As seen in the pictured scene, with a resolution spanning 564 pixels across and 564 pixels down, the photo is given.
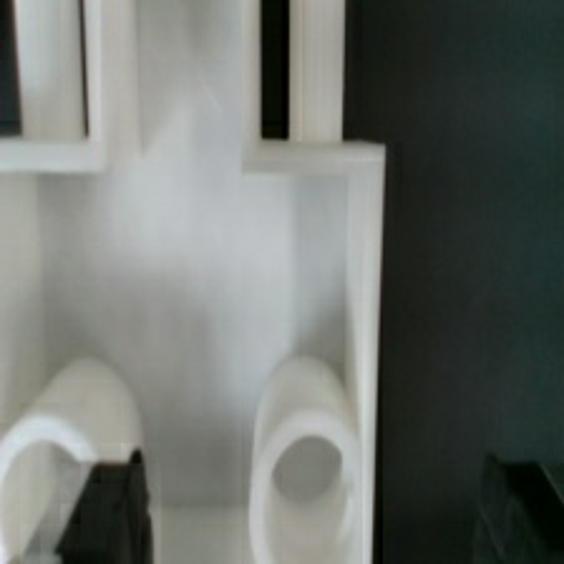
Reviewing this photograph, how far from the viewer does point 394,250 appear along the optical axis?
0.130 metres

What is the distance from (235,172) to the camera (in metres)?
0.124

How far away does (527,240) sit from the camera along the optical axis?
0.131m

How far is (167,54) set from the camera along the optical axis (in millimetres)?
119

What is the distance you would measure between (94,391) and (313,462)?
7.0 cm

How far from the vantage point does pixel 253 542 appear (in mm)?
108

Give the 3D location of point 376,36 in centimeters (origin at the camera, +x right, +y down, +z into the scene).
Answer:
(2.8, -4.1, 12.2)

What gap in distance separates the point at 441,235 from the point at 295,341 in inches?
2.02

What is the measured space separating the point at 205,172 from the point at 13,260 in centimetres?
5.7

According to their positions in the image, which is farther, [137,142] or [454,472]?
[454,472]

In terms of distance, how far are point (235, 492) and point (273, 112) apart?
72 mm

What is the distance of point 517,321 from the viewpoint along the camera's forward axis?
0.440ft

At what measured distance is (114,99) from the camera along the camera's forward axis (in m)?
0.102

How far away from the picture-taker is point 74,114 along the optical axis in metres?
0.109

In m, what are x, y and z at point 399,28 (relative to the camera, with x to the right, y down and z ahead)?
(0.034, -0.043, 0.122)

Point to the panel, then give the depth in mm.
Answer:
[227,278], 127 mm
